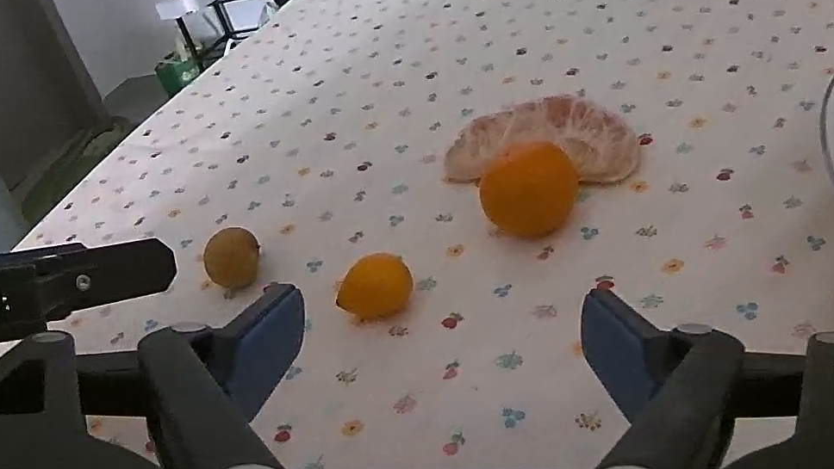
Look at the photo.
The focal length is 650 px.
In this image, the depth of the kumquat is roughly 23 cm.
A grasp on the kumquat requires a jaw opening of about 3 cm.
